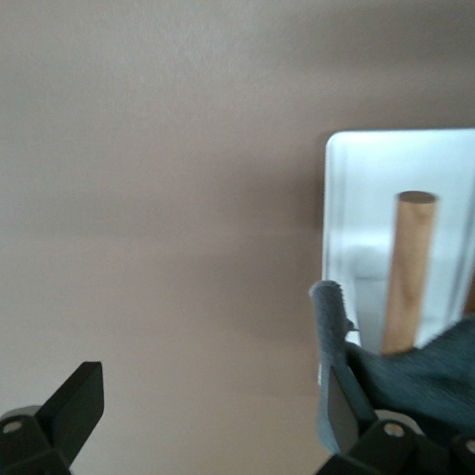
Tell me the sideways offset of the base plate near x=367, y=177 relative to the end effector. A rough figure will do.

Right 10cm.

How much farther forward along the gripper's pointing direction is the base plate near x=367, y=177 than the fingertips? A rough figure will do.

11cm.

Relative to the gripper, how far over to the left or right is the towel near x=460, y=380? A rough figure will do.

Right 10cm.

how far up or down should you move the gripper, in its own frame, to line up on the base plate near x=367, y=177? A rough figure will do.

Up 10cm.

